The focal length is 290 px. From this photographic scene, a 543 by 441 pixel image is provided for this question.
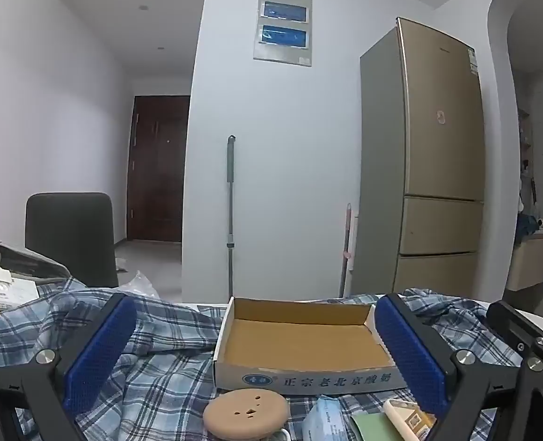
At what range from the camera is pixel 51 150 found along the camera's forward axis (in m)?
1.78

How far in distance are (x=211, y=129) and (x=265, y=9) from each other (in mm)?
806

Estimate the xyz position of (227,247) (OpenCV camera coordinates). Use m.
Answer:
(-0.226, 0.141, 1.464)

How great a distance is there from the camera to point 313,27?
4.562ft

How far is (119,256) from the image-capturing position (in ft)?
10.12

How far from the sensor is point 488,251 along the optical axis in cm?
129.8

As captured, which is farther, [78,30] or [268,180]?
[78,30]

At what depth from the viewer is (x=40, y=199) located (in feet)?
2.42

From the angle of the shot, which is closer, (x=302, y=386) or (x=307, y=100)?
(x=302, y=386)

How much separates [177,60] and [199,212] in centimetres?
271.0

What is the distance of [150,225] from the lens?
3.89m

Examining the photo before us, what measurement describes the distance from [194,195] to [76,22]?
6.925 ft

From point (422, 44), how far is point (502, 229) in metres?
1.11

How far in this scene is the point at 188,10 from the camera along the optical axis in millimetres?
1915

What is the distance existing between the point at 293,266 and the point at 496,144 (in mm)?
1384

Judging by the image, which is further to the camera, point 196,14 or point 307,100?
point 196,14

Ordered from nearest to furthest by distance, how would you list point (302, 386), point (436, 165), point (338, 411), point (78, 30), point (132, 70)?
1. point (338, 411)
2. point (302, 386)
3. point (436, 165)
4. point (78, 30)
5. point (132, 70)

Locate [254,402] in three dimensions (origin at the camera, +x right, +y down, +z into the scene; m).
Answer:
(-0.014, 0.174, 0.235)

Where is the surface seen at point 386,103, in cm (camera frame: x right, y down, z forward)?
(54.5, -54.0, 119.3)

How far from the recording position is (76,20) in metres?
1.63

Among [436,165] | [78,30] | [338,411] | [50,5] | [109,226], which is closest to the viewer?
[338,411]

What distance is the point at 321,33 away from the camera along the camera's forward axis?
140.3 cm

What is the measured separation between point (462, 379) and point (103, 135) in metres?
3.54
